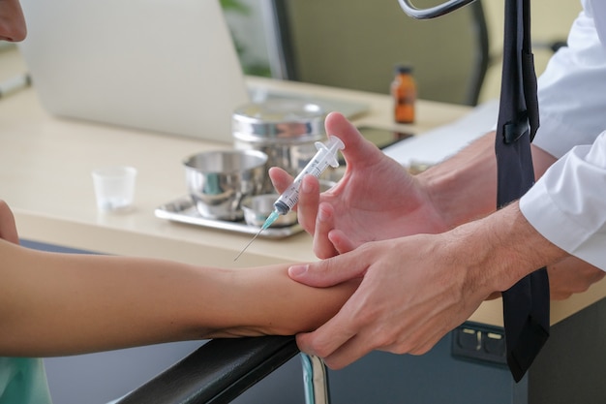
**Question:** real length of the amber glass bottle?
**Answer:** My estimate is 0.3 ft.

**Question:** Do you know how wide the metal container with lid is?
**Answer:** Close to 0.4 ft.

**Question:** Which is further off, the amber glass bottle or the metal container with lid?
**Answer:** That would be the amber glass bottle.

